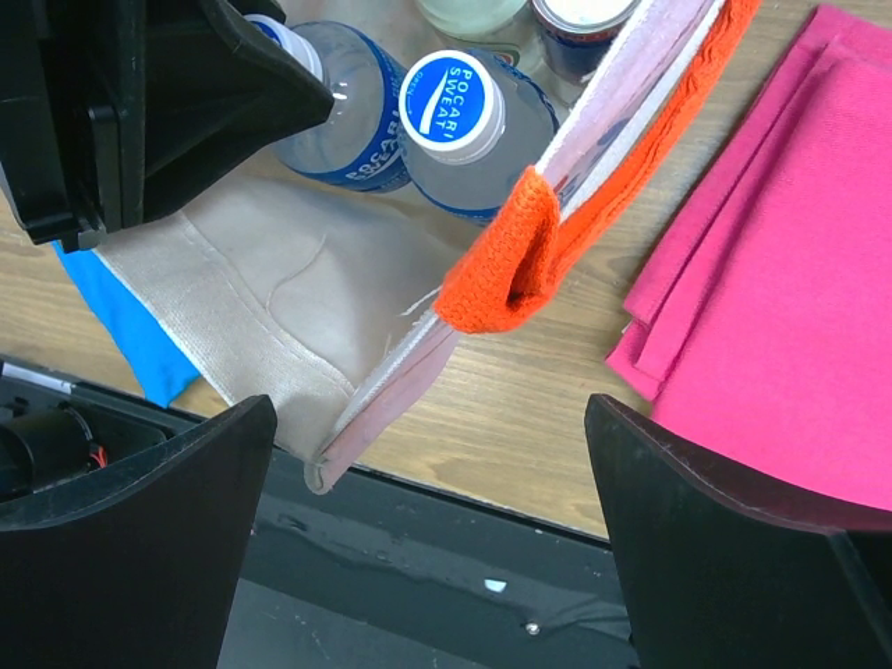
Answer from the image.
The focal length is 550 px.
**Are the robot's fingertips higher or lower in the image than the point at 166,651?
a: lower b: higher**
b

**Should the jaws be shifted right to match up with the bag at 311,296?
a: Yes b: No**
b

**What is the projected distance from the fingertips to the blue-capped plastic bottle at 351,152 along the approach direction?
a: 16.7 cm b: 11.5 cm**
b

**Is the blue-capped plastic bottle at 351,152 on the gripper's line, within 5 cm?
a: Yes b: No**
a

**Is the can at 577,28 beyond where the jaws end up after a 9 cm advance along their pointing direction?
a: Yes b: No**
a

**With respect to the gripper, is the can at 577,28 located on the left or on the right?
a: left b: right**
b

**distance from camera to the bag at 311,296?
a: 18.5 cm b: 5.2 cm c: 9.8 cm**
a

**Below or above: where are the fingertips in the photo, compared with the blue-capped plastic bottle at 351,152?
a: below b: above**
a

